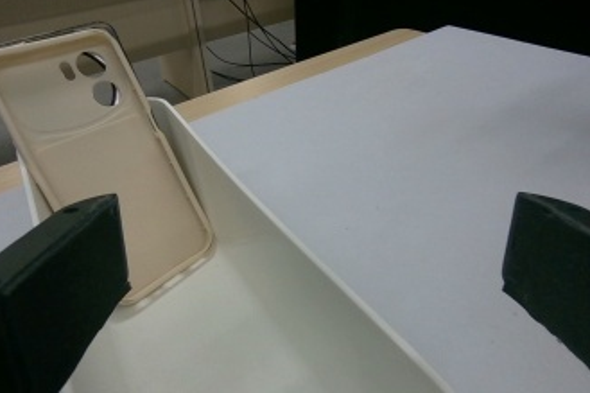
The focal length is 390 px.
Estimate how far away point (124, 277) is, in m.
0.089
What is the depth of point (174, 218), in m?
0.272
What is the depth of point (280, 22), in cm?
187.0
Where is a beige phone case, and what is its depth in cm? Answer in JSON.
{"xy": [60, 81], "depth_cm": 24.3}
